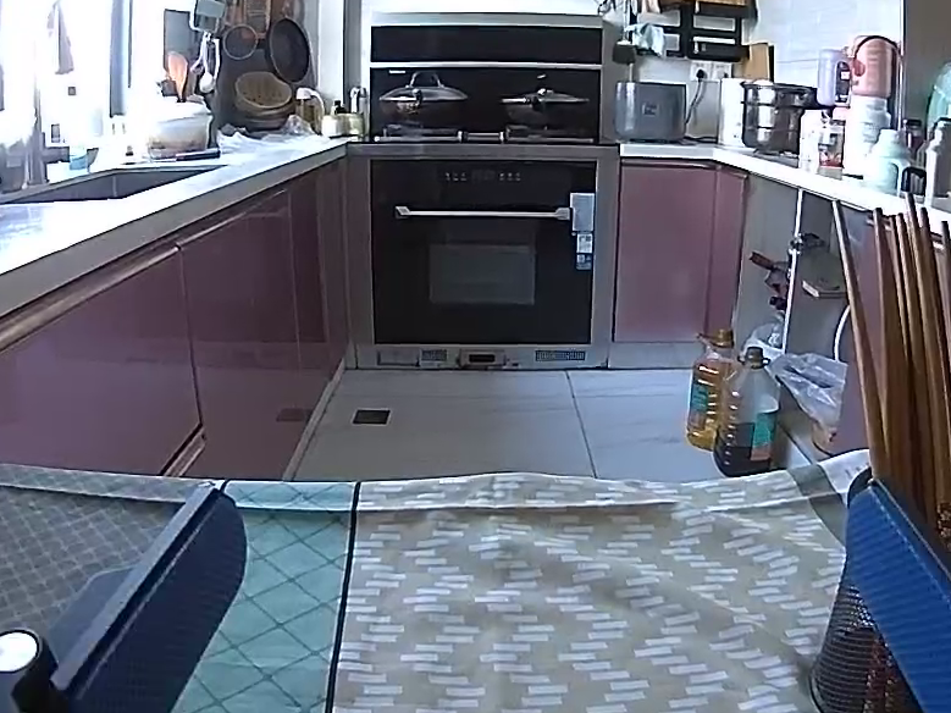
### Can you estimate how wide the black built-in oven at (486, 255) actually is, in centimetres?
It measures about 82.8 cm.

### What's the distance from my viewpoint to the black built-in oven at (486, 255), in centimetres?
That's 254.6 cm.

